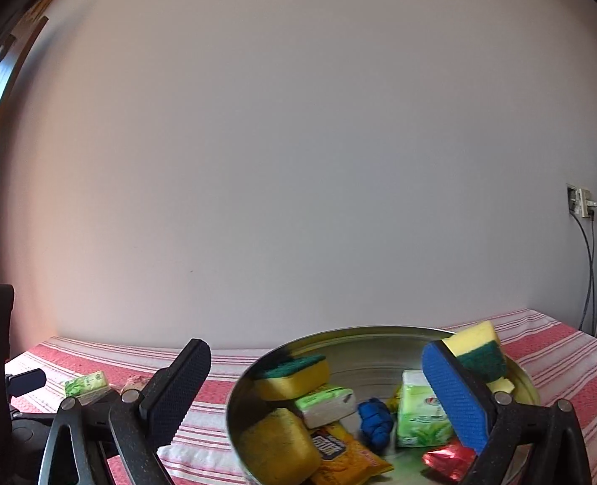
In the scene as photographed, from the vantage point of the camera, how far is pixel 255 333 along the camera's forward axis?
1.343ft

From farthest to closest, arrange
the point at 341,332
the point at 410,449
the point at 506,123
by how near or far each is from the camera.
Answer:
the point at 506,123
the point at 341,332
the point at 410,449

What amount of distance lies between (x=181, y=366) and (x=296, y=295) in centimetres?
33.1

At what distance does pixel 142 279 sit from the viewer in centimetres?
40.8

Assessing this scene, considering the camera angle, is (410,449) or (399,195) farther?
(399,195)

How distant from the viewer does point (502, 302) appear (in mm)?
407

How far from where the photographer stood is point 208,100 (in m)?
0.39

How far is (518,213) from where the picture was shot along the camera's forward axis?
1.298ft

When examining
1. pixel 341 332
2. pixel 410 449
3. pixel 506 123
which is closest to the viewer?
pixel 410 449

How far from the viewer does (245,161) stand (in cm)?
39.3

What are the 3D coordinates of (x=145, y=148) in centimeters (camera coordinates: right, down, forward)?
(-28.3, -17.8, 39.5)

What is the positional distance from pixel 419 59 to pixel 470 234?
14.08 inches

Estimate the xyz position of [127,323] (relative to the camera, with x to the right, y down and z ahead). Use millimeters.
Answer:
(-342, 149, 411)

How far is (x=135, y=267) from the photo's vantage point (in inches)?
16.02

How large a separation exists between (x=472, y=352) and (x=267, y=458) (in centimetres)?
17.4

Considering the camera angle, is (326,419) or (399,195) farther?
(399,195)

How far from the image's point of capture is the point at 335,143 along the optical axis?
15.30 inches

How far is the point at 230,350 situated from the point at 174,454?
0.784ft

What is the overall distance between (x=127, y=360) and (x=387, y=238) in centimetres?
49.5

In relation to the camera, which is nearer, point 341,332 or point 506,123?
point 341,332

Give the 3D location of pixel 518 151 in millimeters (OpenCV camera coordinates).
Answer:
(473, -217, 386)

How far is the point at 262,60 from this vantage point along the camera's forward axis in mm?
376

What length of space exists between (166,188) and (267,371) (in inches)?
13.63
